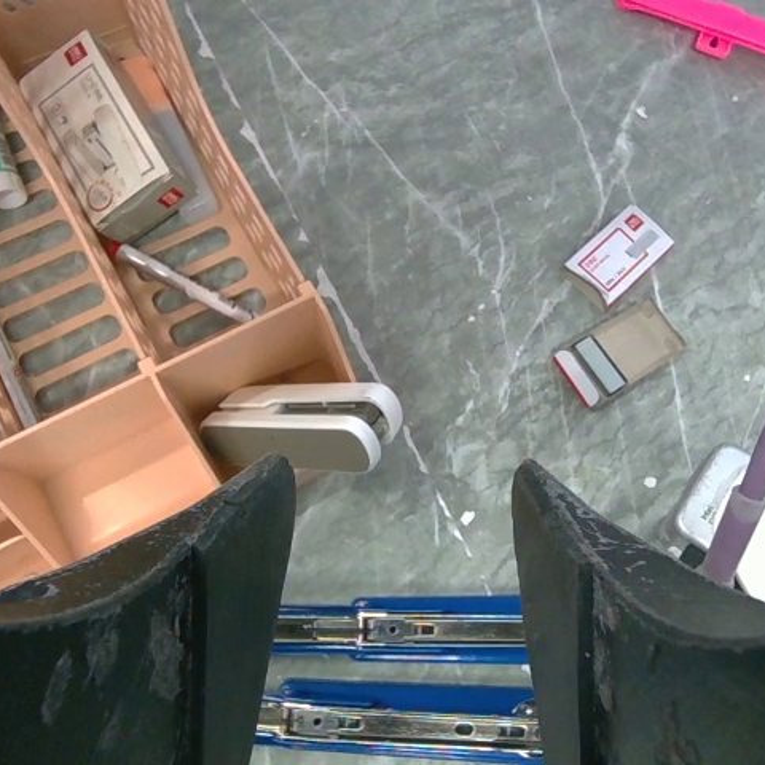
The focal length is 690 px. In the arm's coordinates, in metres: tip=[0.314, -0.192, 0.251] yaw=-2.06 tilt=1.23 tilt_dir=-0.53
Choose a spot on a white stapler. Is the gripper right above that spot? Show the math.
White stapler: at (325, 423)
Going straight down, the gripper lands at: (365, 566)
Error right in the image ≈ -0.023 m
Error up in the image ≈ 0.057 m
Image right, in the arm's axes = (cos(yaw), sin(yaw)) = (cos(-2.06), sin(-2.06)) = (-0.470, -0.883)
Image up, in the arm's axes = (-sin(yaw), cos(yaw)) = (0.883, -0.470)
Move = error right × image right + error up × image up = -0.023 × (-0.470, -0.883) + 0.057 × (0.883, -0.470) = (0.061, -0.006) m
Target = tip + move = (0.314, -0.192) + (0.061, -0.006) = (0.375, -0.198) m
Distance to move = √(0.061² + (-0.006)²) = 0.061 m
Lined up (within 0.02 m)? 0.061 ≥ 0.02, so no
